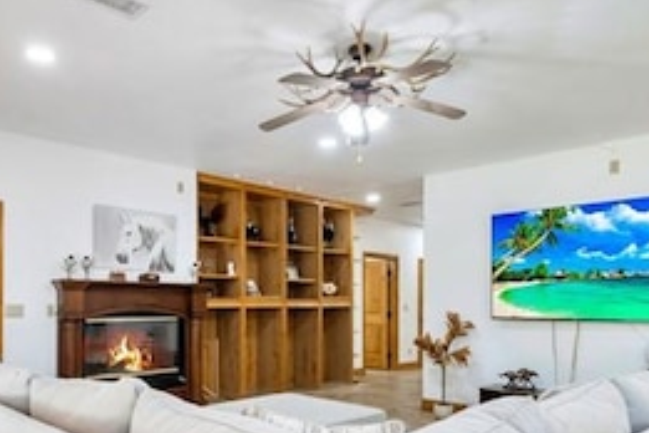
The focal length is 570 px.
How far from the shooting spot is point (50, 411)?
6.02ft

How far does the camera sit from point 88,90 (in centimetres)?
373

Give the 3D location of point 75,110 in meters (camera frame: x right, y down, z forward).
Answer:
(-1.80, -0.71, 4.09)

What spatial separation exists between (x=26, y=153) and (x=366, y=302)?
547 centimetres

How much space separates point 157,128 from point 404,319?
19.7ft

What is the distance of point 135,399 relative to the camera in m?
1.64

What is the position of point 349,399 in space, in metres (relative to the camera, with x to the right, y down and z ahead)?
(0.24, 2.04, 6.07)

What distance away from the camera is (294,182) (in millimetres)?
6606

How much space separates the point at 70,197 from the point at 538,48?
148 inches

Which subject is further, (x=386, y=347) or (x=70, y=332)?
(x=386, y=347)

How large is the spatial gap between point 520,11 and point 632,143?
106 inches

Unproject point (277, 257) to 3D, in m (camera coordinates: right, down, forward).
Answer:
(-0.61, 0.55, 6.78)

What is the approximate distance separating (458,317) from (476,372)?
556 millimetres

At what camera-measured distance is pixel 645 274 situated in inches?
188

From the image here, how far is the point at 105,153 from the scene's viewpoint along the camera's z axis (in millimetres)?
5188

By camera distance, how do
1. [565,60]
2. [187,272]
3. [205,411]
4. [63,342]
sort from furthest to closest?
[187,272]
[63,342]
[565,60]
[205,411]

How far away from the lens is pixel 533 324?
5.32 metres

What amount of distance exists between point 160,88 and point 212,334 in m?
3.28

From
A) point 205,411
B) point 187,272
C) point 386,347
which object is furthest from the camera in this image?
point 386,347

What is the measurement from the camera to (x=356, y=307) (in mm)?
8538

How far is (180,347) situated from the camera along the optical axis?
549 cm

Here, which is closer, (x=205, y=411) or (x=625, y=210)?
(x=205, y=411)

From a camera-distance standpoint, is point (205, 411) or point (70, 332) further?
point (70, 332)
